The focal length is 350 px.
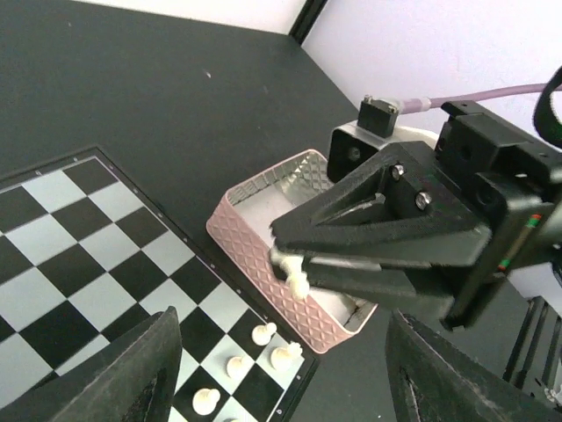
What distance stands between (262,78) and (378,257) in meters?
0.51

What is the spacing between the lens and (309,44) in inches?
31.80

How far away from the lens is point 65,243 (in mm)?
249

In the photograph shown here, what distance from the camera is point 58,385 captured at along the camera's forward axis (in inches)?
2.20

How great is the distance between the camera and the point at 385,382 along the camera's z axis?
33.5 centimetres

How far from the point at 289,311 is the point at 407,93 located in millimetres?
549

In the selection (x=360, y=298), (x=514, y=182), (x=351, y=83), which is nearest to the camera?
(x=514, y=182)

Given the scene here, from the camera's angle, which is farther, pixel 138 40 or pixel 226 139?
pixel 138 40

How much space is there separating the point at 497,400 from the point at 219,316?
244mm

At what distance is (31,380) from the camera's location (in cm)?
19.5

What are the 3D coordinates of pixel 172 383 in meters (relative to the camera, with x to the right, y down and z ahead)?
(-0.030, 0.046, 0.092)

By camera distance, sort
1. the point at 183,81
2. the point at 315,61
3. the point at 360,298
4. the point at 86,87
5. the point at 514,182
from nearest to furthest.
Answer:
1. the point at 514,182
2. the point at 360,298
3. the point at 86,87
4. the point at 183,81
5. the point at 315,61

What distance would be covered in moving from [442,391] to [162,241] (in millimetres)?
261

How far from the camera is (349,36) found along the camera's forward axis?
2.407ft

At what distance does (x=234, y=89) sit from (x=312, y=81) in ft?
0.69

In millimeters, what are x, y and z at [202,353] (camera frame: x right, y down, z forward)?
(-59, 103, 251)

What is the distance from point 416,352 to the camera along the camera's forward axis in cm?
7.5

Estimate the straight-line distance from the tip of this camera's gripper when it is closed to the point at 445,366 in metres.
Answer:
0.04

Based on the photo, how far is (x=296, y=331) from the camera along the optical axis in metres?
0.32

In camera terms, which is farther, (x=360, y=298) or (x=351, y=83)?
(x=351, y=83)

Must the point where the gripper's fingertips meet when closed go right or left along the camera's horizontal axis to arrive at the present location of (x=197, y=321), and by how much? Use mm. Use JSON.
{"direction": "left", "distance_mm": 66}

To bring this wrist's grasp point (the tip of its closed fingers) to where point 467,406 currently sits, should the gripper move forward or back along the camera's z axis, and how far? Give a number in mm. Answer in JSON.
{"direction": "back", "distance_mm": 40}

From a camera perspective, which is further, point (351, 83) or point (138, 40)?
point (351, 83)

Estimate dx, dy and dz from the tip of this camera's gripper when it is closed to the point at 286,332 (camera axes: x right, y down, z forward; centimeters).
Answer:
(0.3, 7.0, 20.0)

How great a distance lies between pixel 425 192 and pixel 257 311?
19.4 cm

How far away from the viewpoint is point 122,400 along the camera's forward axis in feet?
0.21

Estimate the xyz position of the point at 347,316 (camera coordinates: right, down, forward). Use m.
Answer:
(0.067, 0.106, 0.356)
